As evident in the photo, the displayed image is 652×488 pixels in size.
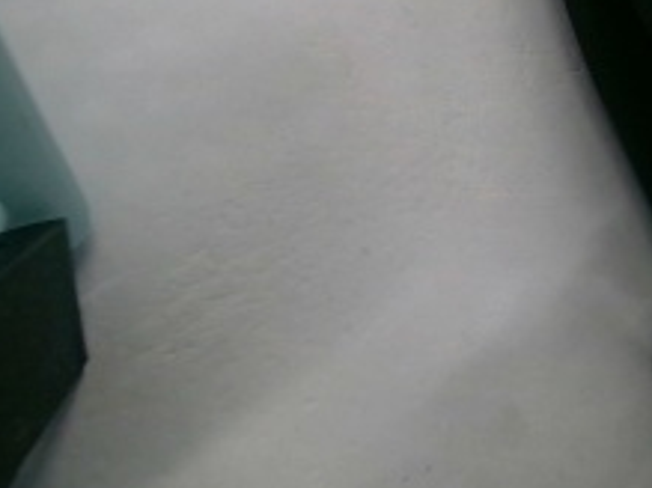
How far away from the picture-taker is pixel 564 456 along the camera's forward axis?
9.3 centimetres

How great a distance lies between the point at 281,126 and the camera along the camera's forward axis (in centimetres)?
11.8

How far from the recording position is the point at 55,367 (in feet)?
0.264

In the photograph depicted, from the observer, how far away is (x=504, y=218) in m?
0.111

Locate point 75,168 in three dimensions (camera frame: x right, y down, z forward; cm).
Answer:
(-4.4, -1.3, 11.4)

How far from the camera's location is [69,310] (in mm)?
84

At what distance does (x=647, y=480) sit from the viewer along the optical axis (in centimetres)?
9.2

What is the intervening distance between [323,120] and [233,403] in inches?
2.10

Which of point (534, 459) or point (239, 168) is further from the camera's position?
point (239, 168)

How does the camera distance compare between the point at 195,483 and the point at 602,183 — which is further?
the point at 602,183

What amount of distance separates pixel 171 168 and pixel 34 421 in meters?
0.051

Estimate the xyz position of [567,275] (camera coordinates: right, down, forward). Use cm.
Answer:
(4.0, 0.5, 10.6)

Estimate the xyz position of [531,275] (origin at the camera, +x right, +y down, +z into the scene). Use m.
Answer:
(0.034, 0.005, 0.106)

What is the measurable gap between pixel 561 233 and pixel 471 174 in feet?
0.060

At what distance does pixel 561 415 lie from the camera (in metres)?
0.096

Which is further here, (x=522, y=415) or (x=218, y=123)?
(x=218, y=123)

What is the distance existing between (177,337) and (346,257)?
0.098 ft

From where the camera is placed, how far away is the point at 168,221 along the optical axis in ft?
0.358

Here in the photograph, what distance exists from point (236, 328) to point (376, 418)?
2.6cm

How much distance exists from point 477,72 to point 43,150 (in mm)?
80

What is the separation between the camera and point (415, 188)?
0.370ft
